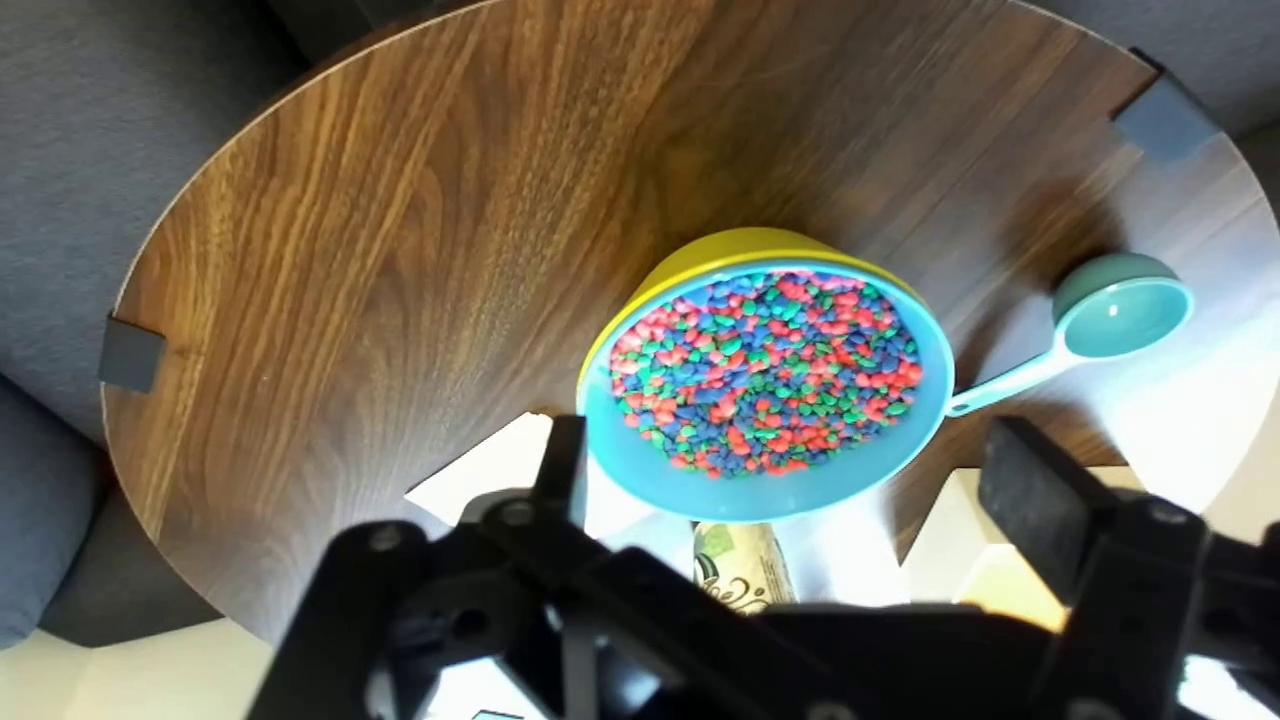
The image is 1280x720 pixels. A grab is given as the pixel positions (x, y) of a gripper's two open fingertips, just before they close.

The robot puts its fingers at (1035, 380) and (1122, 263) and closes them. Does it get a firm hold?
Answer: No

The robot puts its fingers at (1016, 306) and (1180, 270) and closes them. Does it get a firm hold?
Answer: Yes

